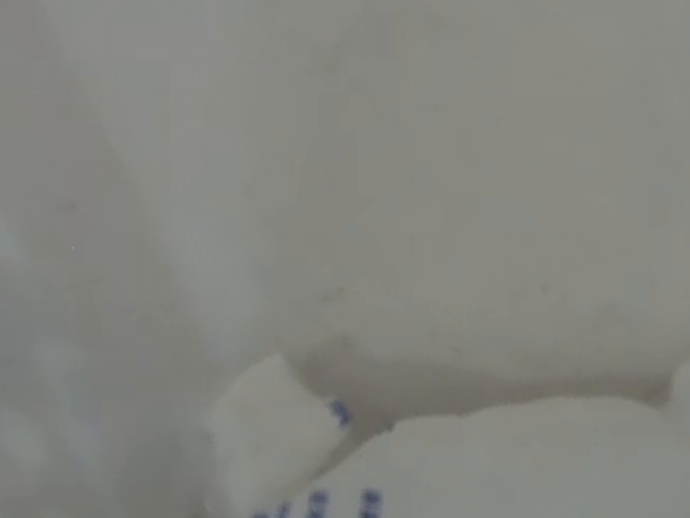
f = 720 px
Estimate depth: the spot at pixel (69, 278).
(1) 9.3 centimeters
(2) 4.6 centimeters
(1) 9.3 centimeters
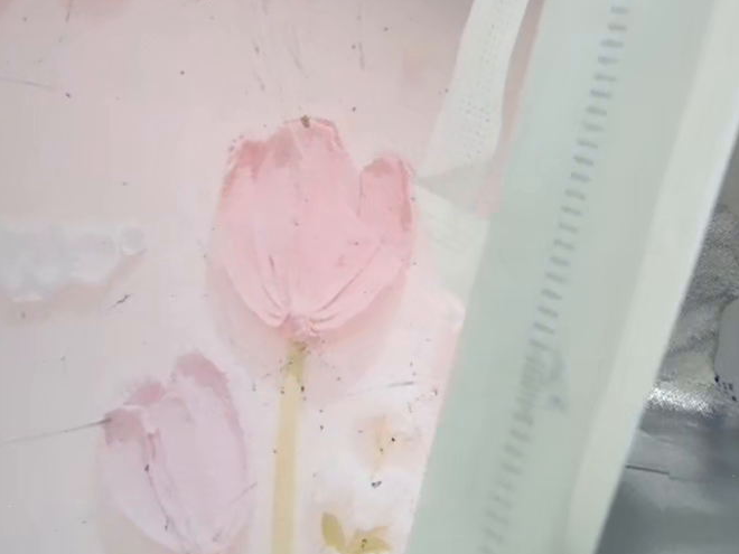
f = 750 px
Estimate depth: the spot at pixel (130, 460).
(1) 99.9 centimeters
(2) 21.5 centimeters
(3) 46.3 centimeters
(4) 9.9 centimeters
(3) 46.3 centimeters
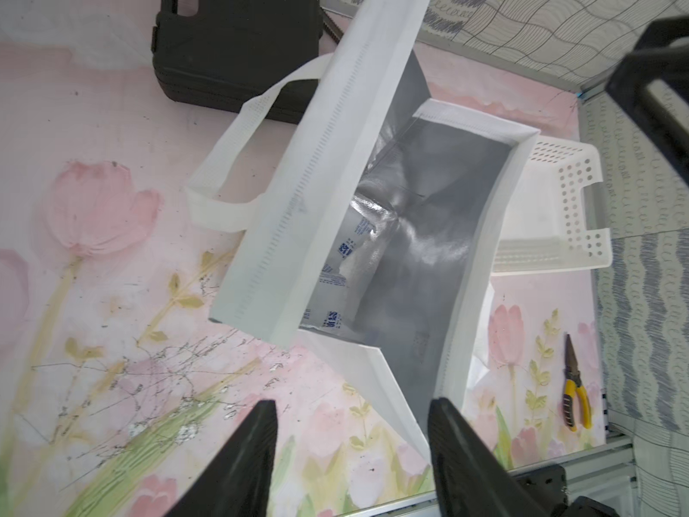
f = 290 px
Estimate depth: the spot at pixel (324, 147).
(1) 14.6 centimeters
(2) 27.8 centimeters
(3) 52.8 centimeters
(1) 14.6 centimeters
